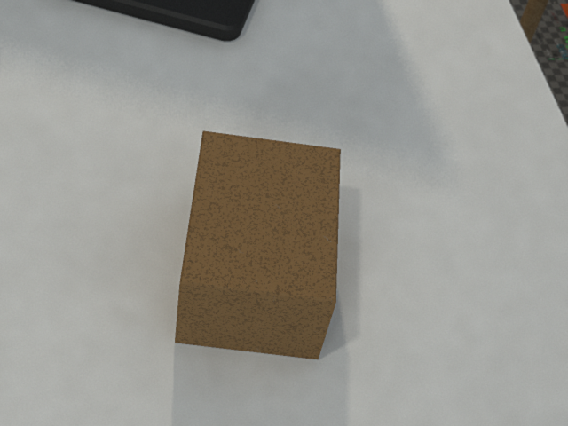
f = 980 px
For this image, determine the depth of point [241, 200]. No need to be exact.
43 cm.

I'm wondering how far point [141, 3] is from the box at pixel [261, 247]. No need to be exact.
21 cm.

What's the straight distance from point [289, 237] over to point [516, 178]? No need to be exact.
17 cm.

